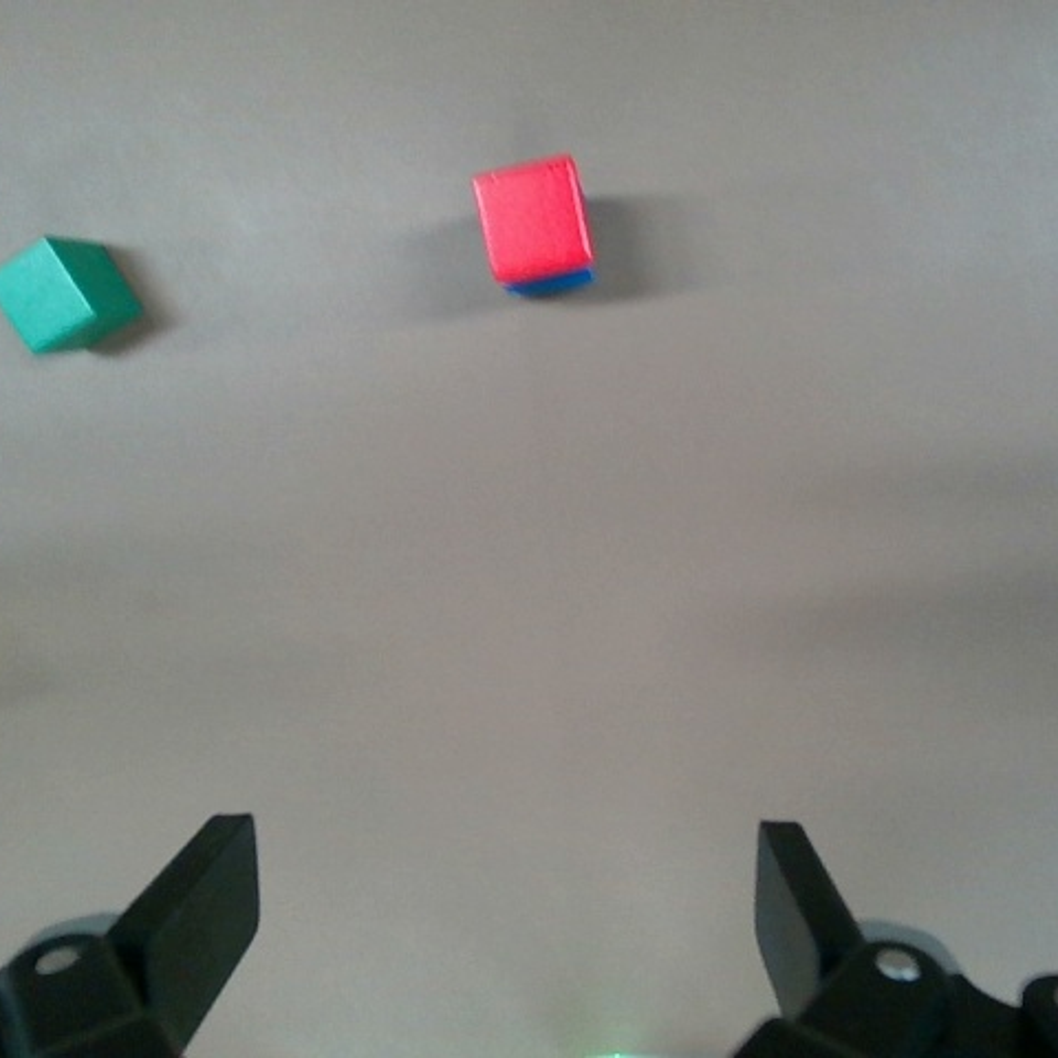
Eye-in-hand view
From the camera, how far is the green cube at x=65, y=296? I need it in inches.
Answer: 18.8
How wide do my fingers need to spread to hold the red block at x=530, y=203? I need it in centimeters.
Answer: 5.0
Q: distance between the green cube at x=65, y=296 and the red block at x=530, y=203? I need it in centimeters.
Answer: 27.5
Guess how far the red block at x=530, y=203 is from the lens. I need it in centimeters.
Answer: 41.2
